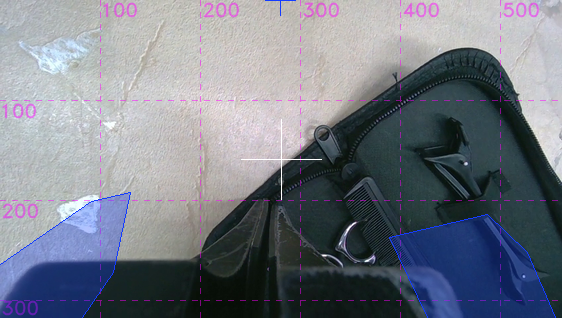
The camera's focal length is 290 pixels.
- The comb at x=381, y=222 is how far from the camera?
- 15.8 cm
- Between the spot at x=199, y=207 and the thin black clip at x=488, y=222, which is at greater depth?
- The thin black clip at x=488, y=222
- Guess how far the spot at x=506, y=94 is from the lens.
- 16.5 cm
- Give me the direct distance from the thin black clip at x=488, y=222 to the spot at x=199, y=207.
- 17.3 cm
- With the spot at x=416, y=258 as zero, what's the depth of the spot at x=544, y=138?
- 5.8 cm
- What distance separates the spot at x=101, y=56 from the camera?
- 12.5 cm
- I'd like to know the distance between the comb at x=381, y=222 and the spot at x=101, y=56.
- 16.0 cm
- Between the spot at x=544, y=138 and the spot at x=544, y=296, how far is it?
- 12.0 cm
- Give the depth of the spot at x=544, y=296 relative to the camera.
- 20.1 cm
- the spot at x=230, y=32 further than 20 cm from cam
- Nope
